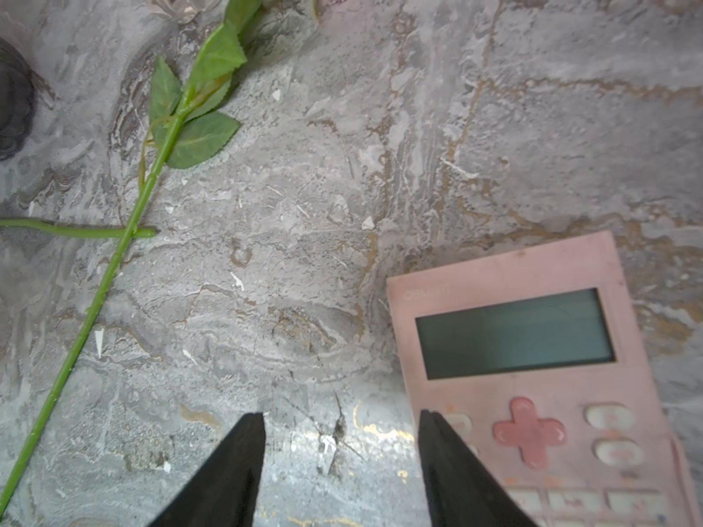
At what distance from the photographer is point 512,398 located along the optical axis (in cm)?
10.9

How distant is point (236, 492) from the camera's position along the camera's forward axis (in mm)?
73

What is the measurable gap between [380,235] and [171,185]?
14.4 centimetres

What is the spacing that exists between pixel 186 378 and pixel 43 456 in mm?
163

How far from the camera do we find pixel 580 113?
119 mm

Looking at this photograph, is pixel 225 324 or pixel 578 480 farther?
pixel 225 324

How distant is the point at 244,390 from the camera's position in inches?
6.52

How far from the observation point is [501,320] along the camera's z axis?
111mm

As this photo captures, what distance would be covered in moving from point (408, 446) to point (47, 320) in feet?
0.943

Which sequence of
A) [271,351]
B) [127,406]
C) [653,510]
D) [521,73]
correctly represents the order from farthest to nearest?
1. [127,406]
2. [271,351]
3. [521,73]
4. [653,510]

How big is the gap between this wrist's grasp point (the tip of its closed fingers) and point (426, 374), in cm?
4.1

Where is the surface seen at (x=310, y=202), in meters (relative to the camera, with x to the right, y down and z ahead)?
(-0.022, -0.030, 0.156)

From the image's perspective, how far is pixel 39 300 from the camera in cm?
23.4

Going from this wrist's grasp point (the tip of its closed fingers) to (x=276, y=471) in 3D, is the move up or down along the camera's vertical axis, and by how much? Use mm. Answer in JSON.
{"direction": "down", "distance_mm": 54}

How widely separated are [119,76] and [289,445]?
0.865ft

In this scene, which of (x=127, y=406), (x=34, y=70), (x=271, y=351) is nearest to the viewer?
(x=271, y=351)

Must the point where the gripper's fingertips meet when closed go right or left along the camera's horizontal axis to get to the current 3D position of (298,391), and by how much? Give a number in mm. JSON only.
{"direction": "left", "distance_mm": 26}

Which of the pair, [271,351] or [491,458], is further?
[271,351]

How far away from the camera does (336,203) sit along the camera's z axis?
5.96 inches

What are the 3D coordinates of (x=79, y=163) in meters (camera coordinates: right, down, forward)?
(-0.213, -0.073, 0.223)

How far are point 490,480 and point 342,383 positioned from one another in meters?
0.089

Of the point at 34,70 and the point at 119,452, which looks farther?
the point at 34,70

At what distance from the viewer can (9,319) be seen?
248mm

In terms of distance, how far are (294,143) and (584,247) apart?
0.450 feet

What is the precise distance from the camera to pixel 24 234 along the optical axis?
24.5cm

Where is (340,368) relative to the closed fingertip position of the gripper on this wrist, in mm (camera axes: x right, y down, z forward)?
(-4, -1, 52)

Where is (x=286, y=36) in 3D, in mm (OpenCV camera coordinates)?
(-37, -119, 164)
